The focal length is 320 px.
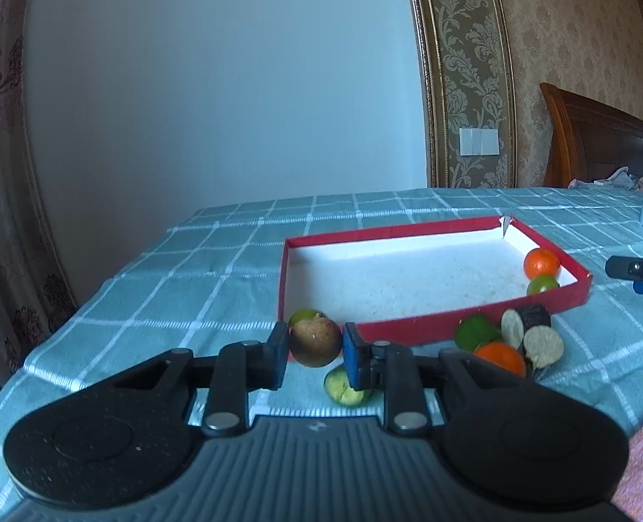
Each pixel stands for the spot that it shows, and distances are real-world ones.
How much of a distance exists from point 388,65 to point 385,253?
0.71 m

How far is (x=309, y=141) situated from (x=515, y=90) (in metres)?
0.83

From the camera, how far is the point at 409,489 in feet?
0.14

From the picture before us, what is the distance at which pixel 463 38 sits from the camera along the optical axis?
763mm

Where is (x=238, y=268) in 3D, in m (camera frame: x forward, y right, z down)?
(0.410, -0.108, 0.010)

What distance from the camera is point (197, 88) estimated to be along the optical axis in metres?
0.75

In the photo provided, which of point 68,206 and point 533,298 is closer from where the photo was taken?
point 533,298

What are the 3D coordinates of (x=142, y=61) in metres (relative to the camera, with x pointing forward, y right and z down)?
(0.674, -0.509, -0.564)

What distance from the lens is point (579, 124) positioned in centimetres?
93.8

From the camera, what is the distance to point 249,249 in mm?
468

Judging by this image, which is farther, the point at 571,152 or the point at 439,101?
the point at 571,152

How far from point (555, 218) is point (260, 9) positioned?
35.70 inches

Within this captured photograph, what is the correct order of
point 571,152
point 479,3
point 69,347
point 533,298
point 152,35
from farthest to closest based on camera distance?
1. point 571,152
2. point 479,3
3. point 152,35
4. point 69,347
5. point 533,298

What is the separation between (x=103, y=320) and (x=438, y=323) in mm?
358

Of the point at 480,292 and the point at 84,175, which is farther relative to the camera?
the point at 84,175

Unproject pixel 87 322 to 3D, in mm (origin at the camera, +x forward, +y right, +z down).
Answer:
(312, -287, 77)

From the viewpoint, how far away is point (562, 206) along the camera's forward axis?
538mm

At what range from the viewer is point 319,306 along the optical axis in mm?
312

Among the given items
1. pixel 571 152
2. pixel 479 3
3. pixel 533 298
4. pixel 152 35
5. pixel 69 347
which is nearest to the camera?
pixel 533 298

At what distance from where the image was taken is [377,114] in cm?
86.8

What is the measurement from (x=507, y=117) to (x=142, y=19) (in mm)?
1218

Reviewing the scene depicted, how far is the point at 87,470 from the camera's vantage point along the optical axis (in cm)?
3.6

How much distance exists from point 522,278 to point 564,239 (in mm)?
184
